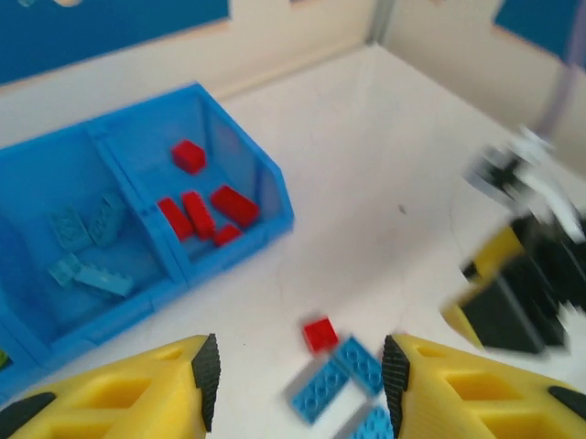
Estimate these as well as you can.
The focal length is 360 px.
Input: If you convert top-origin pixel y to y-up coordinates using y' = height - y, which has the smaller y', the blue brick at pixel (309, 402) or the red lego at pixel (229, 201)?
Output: The blue brick.
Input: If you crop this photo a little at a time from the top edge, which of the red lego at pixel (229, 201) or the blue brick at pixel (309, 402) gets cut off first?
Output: The red lego.
